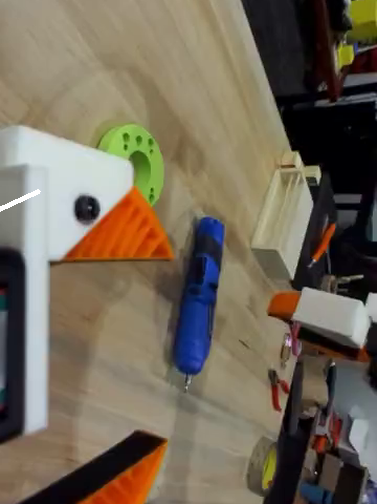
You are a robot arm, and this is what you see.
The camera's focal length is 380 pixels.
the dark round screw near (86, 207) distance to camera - 12.8 cm
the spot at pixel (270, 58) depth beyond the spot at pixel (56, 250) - 250.6 cm
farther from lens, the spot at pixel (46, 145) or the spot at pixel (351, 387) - The spot at pixel (351, 387)
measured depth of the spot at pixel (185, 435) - 54.3 cm
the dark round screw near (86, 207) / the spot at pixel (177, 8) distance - 42.7 cm
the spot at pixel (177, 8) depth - 45.6 cm
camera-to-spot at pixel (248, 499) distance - 76.3 cm
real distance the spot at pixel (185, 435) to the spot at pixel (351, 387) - 221.7 cm
